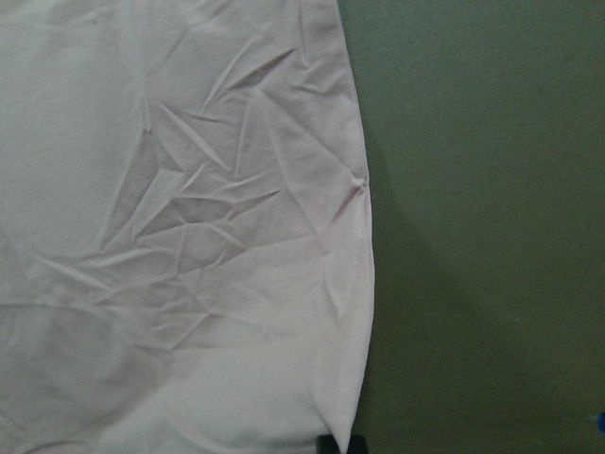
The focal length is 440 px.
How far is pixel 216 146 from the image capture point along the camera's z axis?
0.236 meters

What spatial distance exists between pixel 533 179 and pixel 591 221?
1.29 inches

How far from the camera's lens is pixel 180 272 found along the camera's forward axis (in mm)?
241

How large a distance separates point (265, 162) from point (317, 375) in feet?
0.371

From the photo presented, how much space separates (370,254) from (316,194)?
0.042 metres

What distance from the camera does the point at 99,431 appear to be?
0.253m

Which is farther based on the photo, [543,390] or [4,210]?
[4,210]

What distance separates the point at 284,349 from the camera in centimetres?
23.2

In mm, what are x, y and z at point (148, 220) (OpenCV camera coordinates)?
(-86, -3, 244)

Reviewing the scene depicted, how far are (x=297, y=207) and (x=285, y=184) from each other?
0.54 inches

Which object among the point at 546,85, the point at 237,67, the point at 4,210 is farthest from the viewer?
the point at 4,210

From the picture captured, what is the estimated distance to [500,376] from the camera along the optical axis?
214 mm

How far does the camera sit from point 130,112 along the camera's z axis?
0.244 meters

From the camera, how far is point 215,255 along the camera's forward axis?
0.238m

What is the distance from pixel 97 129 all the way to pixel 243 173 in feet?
0.295

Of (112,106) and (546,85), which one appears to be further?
(112,106)

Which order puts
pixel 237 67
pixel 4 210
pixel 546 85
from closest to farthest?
1. pixel 546 85
2. pixel 237 67
3. pixel 4 210

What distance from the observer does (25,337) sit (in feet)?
0.850

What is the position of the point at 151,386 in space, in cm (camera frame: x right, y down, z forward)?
(-8.6, 9.1, 24.6)

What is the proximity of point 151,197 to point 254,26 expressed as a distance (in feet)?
0.354

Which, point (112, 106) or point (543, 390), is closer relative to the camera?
point (543, 390)

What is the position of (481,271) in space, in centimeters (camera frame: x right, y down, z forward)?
(8.7, 2.3, 21.5)

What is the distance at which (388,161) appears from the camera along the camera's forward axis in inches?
8.71
